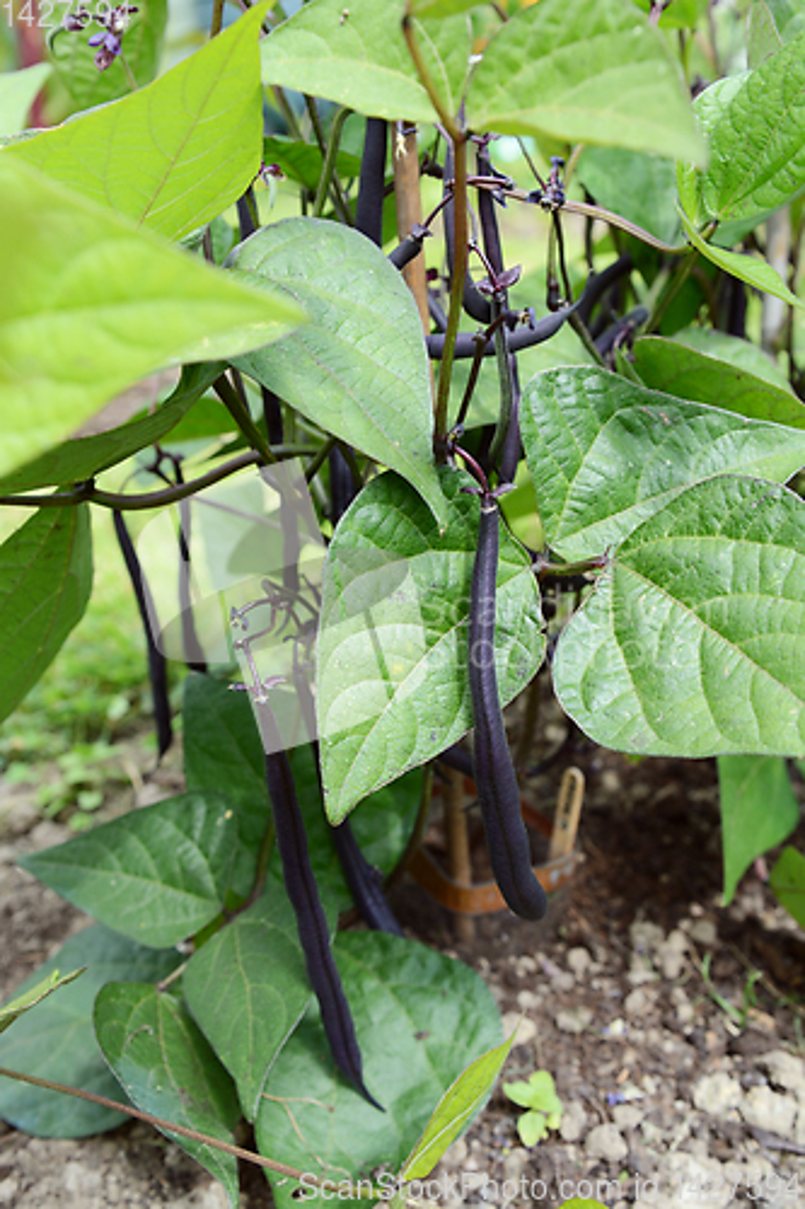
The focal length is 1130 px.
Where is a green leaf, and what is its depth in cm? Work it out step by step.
Location: (407, 637)
Edge pixels: (339, 820), (455, 472)
Apparent span = √((455 − 339)² + (820 − 472)²) = 367 px
Real span ≈ 11.7 cm
Distance = focal length × real span / apparent span = 1130 × 11.7 / 367 = 36.0 cm
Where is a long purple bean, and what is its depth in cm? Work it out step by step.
Location: (494, 738)
Edge pixels: (484, 492), (523, 917)
Apparent span = √((523 − 484)² + (917 − 492)²) = 427 px
Real span ≈ 13.5 cm
Distance = focal length × real span / apparent span = 1130 × 13.5 / 427 = 35.7 cm
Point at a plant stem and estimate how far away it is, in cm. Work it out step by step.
Location: (453, 284)
Edge pixels: (438, 443), (465, 136)
Apparent span = √((465 − 438)² + (443 − 136)²) = 308 px
Real span ≈ 8.7 cm
Distance = focal length × real span / apparent span = 1130 × 8.7 / 308 = 31.9 cm
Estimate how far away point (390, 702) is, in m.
0.35
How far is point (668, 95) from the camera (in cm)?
24.8
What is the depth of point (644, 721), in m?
0.36
